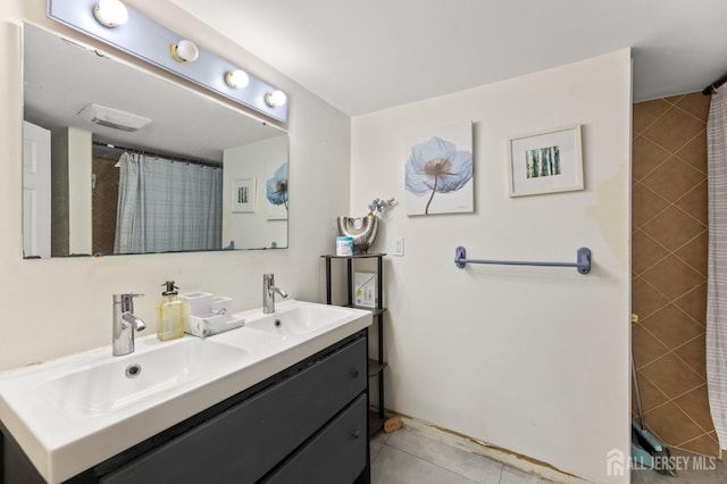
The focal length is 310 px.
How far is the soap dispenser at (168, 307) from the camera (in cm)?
113.4
